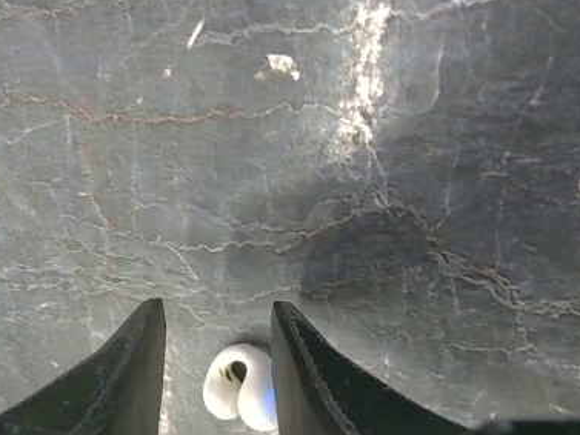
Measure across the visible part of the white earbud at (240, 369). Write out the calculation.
True span ≈ 1.9 cm
Endpoints: (240, 345), (240, 415)
Apparent span = 415 - 345 = 70 px
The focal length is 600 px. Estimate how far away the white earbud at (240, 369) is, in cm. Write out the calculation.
Depth = focal length · true span / apparent span = 600 · 1.9 / 70 = 16.3 cm
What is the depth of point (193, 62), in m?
0.143
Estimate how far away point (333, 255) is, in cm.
14.3
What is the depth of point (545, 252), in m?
0.116
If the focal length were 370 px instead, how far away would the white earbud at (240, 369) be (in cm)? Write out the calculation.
Depth = focal length · true span / apparent span = 370 · 1.9 / 70 = 10.0 cm
